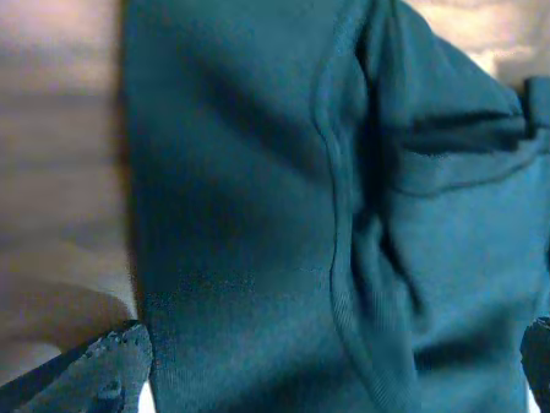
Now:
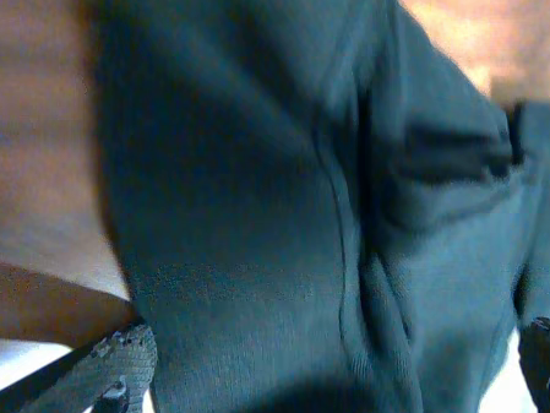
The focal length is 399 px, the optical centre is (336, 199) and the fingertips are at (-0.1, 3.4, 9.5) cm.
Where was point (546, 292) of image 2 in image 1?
out of view
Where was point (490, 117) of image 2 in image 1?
[499, 95]
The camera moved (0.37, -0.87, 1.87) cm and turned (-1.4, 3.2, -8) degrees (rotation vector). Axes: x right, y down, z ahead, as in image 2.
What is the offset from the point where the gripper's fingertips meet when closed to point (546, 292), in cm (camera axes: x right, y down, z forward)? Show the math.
In image 1: out of view, so can't triangulate
Depth by eye ≈ 26.1 cm
Right of the camera ≈ 13.9 cm
Down from the camera ≈ 6.1 cm
Offset = (right, down, depth) - fingertips = (13.9, 6.1, 26.1) - (-0.1, 3.4, 9.5) = (14.0, 2.7, 16.6) cm
Would closing now pinch that exact spot? no
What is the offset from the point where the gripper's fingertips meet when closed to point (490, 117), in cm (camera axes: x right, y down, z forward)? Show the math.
In image 1: (499, 95)
Lens distortion: small
Corrected for the turn = (499, 95) rotated by (1.4, -3.2, 8) degrees = (488, 109)
Parallax in y = 109 - 117 = -8 px, too small to triangulate
Depth by eye ≈ 21.4 cm
Right of the camera = (x - centre x) * depth / focal length = (490 - 336) * 21.4 / 399 = 8.3 cm
Down from the camera = (y - centre y) * depth / focal length = (117 - 199) * 21.4 / 399 = -4.4 cm
Offset = (right, down, depth) - fingertips = (8.3, -4.4, 21.4) - (-0.1, 3.4, 9.5) = (8.4, -7.8, 11.9) cm
Would closing now pinch that exact spot? no
